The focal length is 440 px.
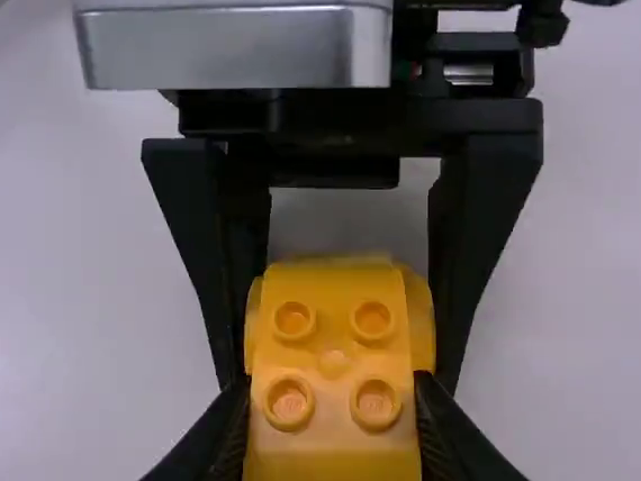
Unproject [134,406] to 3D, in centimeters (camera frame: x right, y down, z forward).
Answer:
(-6.1, 5.4, 14.6)

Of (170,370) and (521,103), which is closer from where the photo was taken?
(521,103)

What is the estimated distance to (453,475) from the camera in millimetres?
62

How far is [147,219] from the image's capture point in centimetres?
19.3

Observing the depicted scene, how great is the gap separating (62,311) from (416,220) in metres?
0.144

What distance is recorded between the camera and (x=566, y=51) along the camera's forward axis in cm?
26.2

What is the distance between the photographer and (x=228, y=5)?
0.063 metres

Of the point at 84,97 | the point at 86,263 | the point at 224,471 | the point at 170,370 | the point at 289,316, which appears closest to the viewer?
the point at 224,471

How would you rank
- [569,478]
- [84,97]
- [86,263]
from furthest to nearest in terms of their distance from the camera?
[84,97]
[86,263]
[569,478]

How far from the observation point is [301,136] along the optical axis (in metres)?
0.114

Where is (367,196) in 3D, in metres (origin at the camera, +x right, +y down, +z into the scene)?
(0.021, -0.020, 0.197)

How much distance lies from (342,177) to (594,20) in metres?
0.253

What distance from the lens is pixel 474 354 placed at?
152 mm

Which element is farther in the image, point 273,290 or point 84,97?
point 84,97

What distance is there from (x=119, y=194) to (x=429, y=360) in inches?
6.34

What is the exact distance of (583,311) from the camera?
0.160m

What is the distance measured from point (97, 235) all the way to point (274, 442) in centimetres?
14.2

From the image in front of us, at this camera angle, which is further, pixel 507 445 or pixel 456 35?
pixel 507 445

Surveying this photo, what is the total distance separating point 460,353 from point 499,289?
55 mm

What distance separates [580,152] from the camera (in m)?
0.210

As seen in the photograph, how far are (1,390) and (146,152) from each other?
0.105m

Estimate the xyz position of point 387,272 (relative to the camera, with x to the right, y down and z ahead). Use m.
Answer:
(0.016, 0.008, 0.104)

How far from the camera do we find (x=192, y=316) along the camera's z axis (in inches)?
6.48
